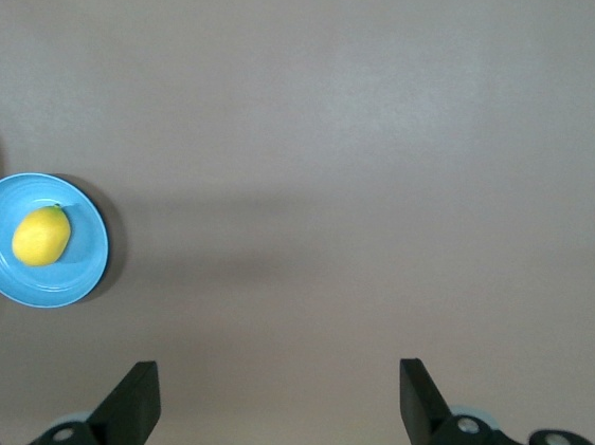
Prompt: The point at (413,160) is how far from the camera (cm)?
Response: about 57.1 centimeters

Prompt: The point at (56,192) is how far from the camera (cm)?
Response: about 58.9 centimeters

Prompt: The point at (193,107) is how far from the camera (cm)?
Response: about 57.1 centimeters

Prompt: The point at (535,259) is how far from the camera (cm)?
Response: about 59.0 centimeters

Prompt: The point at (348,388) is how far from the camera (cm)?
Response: about 64.2 centimeters

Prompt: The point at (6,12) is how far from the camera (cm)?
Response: about 55.8 centimeters

